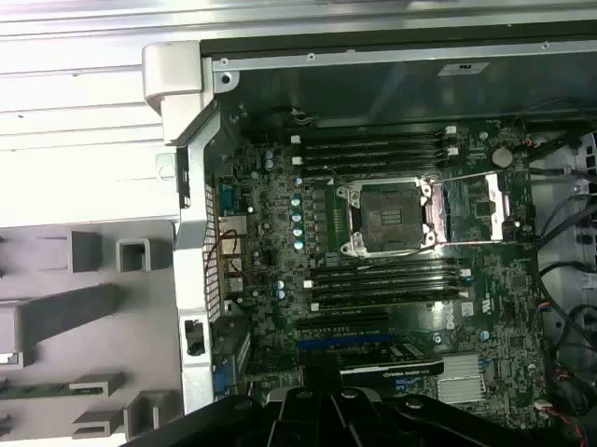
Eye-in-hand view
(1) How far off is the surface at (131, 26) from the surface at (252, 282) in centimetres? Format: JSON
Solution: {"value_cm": 29.4}
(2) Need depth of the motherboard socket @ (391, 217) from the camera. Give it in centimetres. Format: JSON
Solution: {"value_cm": 35.7}
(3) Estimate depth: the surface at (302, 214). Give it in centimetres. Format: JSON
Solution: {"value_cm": 35.7}
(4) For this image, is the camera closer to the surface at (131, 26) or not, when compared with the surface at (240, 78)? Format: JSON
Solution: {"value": false}
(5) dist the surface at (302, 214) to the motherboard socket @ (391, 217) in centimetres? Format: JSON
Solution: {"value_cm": 8.6}
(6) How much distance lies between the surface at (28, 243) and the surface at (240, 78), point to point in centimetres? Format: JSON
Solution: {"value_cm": 29.7}
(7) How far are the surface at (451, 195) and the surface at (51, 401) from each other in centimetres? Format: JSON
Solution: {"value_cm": 44.2}
